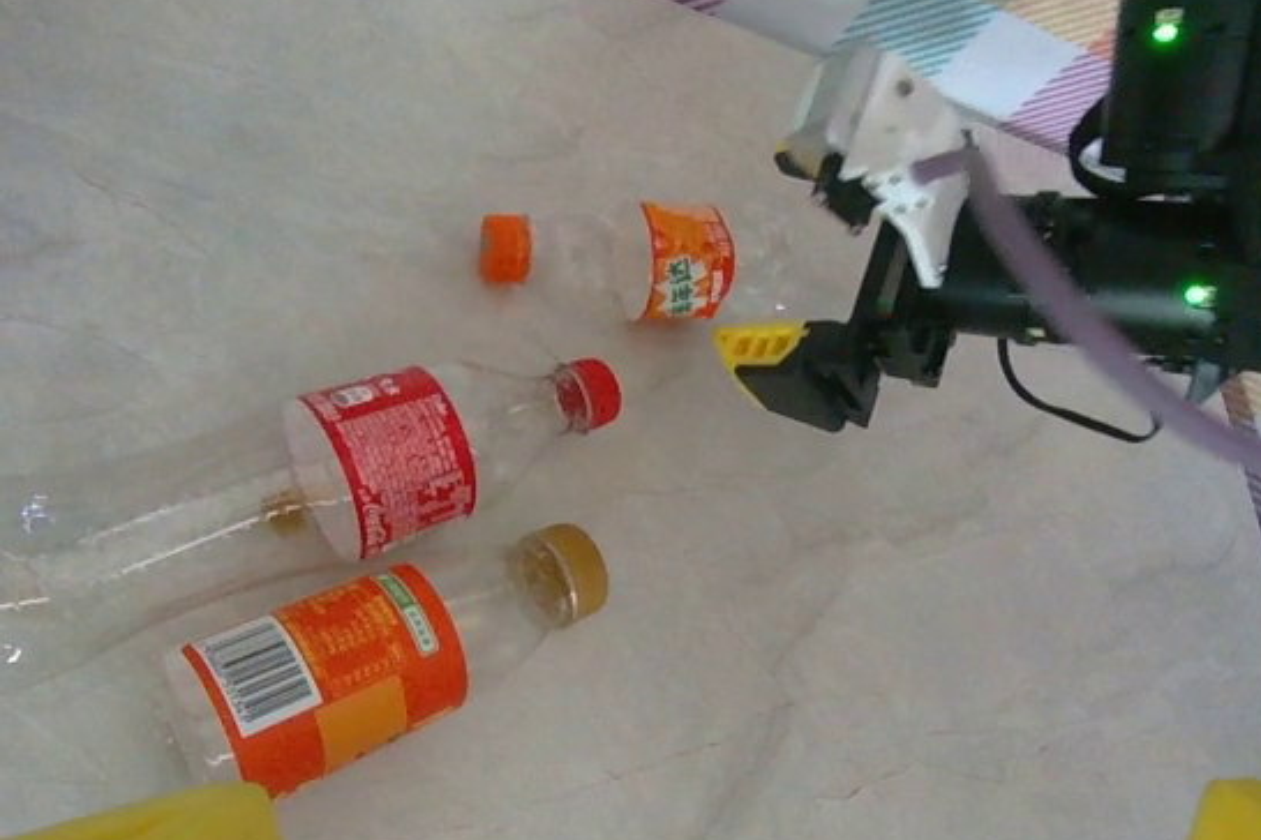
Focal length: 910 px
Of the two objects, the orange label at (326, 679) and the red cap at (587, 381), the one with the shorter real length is the red cap.
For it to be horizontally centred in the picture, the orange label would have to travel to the right.
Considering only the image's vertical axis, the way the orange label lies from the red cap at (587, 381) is down.
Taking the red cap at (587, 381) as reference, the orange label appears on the left side in the photo.
